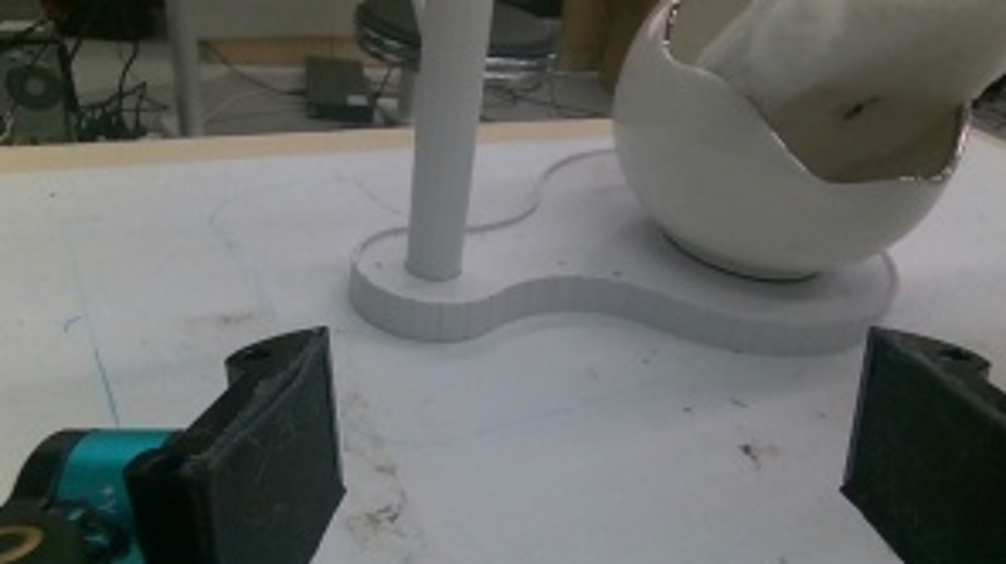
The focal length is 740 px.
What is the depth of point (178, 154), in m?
0.340
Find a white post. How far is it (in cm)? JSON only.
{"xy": [436, 157], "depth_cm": 23.9}
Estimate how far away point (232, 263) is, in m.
0.272
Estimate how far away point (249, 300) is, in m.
0.254
